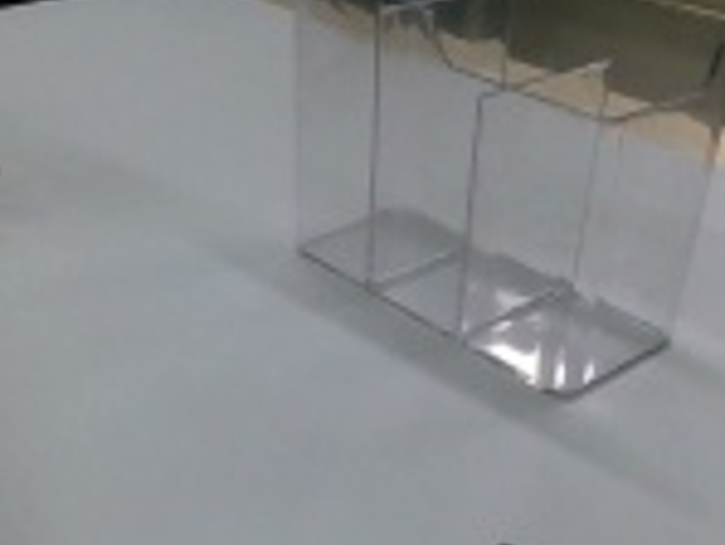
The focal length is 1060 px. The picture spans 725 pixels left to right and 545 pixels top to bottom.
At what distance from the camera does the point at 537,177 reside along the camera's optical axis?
0.947 ft

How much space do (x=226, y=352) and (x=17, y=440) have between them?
0.234 ft

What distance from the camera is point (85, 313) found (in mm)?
345

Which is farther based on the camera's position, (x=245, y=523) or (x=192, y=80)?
(x=192, y=80)

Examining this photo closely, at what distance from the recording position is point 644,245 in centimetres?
30.4

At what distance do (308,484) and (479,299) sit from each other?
0.083 metres

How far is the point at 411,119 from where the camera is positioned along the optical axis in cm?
31.9

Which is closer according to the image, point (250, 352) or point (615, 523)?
point (615, 523)

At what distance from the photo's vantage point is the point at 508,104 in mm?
289

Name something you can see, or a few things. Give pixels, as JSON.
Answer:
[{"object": "clear divided box", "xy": [518, 153]}]

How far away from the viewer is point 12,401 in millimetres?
299

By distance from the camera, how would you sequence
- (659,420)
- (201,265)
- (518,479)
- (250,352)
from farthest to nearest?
(201,265) → (250,352) → (659,420) → (518,479)

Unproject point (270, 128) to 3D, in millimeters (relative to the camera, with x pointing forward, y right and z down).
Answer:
(500, -43, -65)

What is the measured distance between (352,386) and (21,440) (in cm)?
9.6

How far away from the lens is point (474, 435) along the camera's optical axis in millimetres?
294

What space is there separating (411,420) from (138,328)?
0.320ft

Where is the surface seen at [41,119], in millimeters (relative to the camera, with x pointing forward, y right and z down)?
(498, -150, -71)

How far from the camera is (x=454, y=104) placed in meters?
0.304
